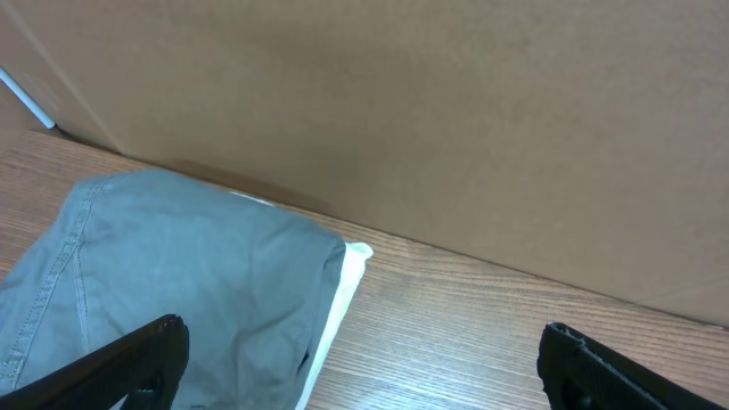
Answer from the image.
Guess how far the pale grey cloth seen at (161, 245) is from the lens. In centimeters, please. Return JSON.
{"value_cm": 31.1}
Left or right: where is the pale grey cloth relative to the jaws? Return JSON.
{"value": "left"}
